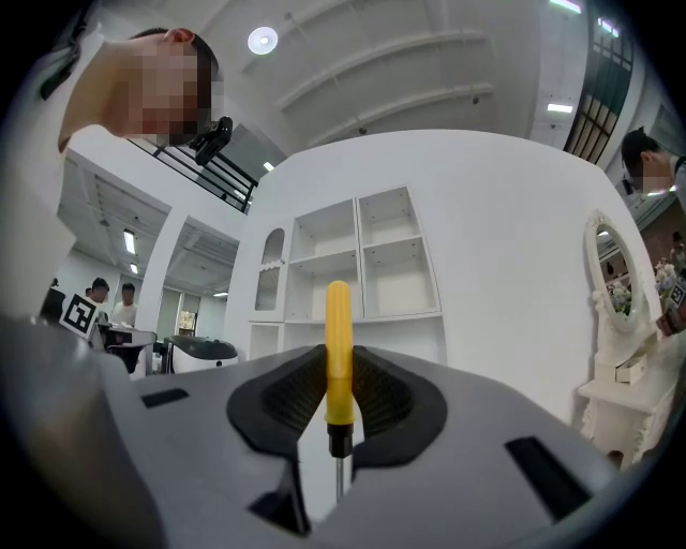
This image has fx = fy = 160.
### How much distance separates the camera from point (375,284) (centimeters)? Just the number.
82.3

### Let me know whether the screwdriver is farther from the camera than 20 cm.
no

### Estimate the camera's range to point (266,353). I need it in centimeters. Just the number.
88.2

